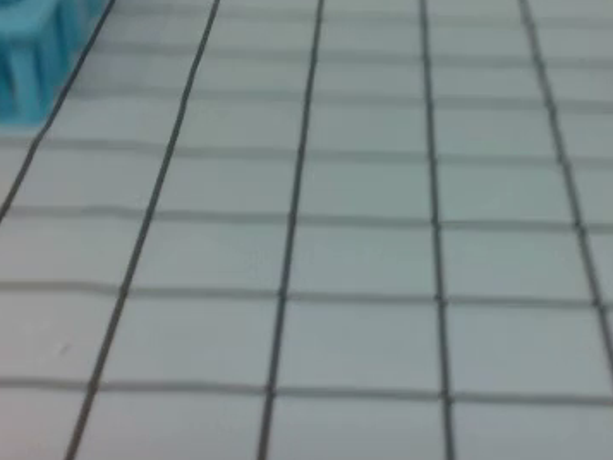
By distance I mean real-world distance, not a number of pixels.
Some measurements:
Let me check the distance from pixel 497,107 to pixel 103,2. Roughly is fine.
Just about 18 cm.

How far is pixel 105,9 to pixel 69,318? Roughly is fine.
Approximately 19 cm.

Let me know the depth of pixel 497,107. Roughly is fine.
Roughly 39 cm from the viewpoint.

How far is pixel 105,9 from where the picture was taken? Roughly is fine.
Pixel 105,9 sits about 44 cm away.

